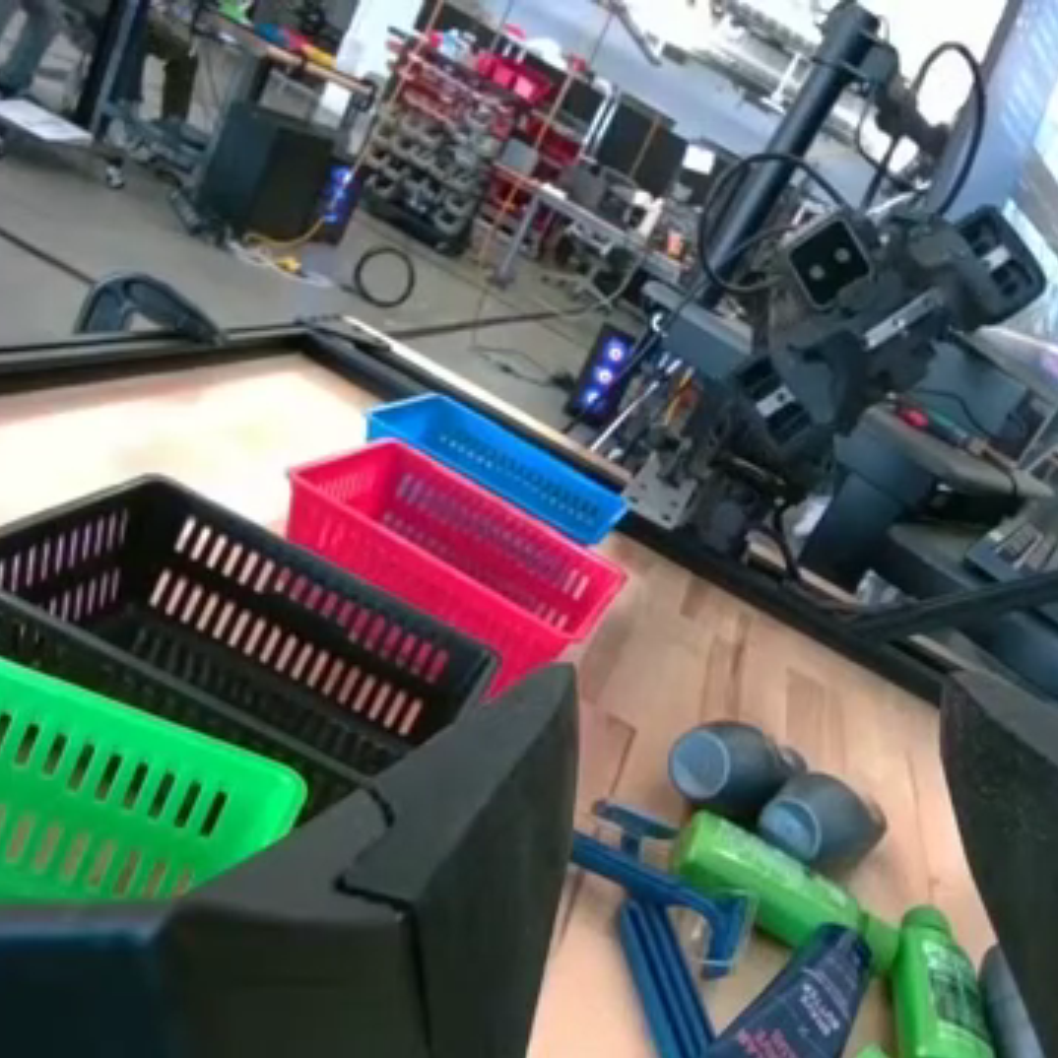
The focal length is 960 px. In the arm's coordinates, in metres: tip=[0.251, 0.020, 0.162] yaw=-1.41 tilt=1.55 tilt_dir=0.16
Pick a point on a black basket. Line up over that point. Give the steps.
Black basket: pixel (131, 592)
Where the gripper would land: below the picture
Offset right in the picture ≈ -0.169 m
Offset up in the picture ≈ 0.288 m
Picture right, in the arm's axes = (cos(yaw), sin(yaw)) = (cos(-1.41), sin(-1.41)) = (0.160, -0.987)
Picture up, in the arm's axes = (-sin(yaw), cos(yaw)) = (0.987, 0.160)
Move = offset right × picture right + offset up × picture up = -0.169 × (0.160, -0.987) + 0.288 × (0.987, 0.160) = (0.257, 0.213) m
Goal = tip + move = (0.251, 0.020) + (0.257, 0.213) = (0.508, 0.233) m
Length of the move = √(0.257² + 0.213²) = 0.334 m
Lined up before moving (within 0.02 m)? 0.334 ≥ 0.02, so no
